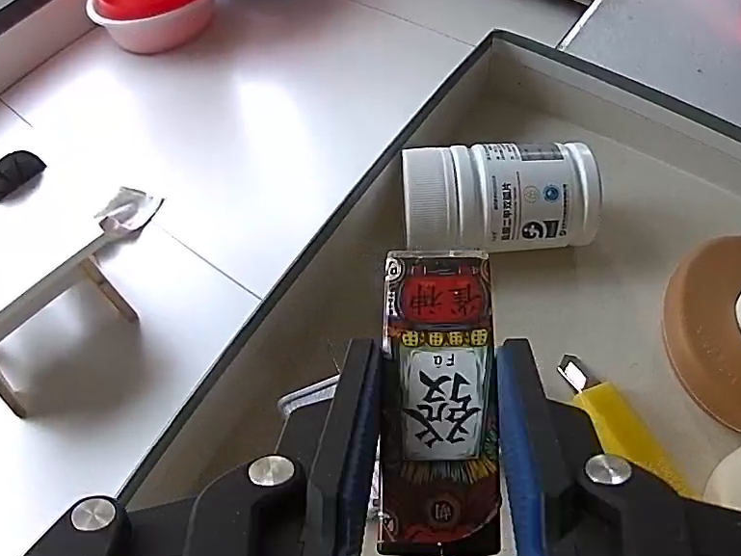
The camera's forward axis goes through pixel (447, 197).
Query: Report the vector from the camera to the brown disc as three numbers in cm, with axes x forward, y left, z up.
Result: (17.8, -9.6, -5.4)
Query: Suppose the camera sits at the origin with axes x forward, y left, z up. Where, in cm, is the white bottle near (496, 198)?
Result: (19.6, -2.0, 0.4)
